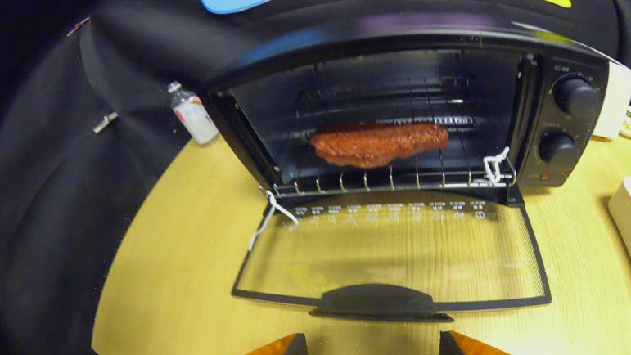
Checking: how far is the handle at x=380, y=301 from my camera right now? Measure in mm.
about 193 mm
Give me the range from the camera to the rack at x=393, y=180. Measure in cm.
about 25.2 cm
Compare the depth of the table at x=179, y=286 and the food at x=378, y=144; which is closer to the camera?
the food
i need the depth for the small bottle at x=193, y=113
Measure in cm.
about 48.3 cm
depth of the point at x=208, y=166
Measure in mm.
about 478 mm
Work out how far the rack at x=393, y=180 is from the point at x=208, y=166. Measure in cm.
about 35.8 cm
